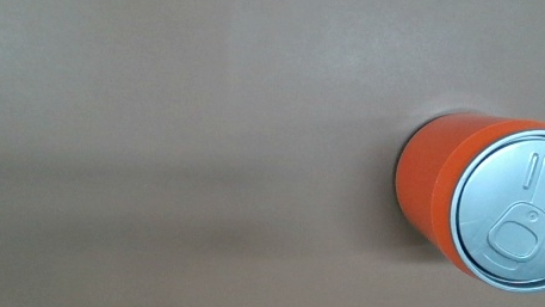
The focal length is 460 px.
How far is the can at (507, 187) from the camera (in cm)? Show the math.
Actual size ≈ 16.2 cm
Edge pixels: (468, 272), (539, 122)
Size in the image = √((539 − 468)² + (272 − 122)²) = 166 px
Distance from the camera = focal length × actual size / size in the image = 460 × 16.2 / 166 = 44.9 cm
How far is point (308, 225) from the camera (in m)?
0.66
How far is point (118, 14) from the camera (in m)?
0.61
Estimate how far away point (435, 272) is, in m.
0.67
